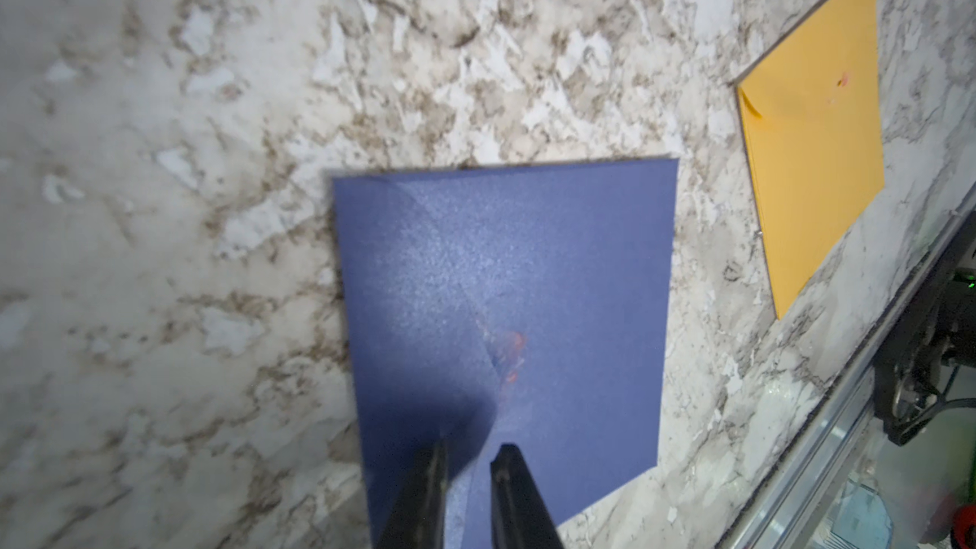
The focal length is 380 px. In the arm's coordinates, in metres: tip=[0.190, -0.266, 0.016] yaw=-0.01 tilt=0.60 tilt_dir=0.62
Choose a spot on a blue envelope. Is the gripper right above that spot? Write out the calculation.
Blue envelope: at (533, 260)
Where the gripper would land: (463, 456)
Gap right in the picture ≈ 0.021 m
Gap up in the picture ≈ 0.045 m
Picture right, in the arm's axes = (cos(yaw), sin(yaw)) = (cos(-0.01), sin(-0.01)) = (1.000, -0.010)
Picture up, in the arm's axes = (-sin(yaw), cos(yaw)) = (0.010, 1.000)
Move = gap right · picture right + gap up · picture up = 0.021 · (1.000, -0.010) + 0.045 · (0.010, 1.000) = (0.021, 0.045) m
Target = tip + move = (0.190, -0.266) + (0.021, 0.045) = (0.211, -0.221) m
Distance to move = √(0.021² + 0.045²) = 0.050 m
Lined up (within 0.02 m)? 0.050 ≥ 0.02, so no
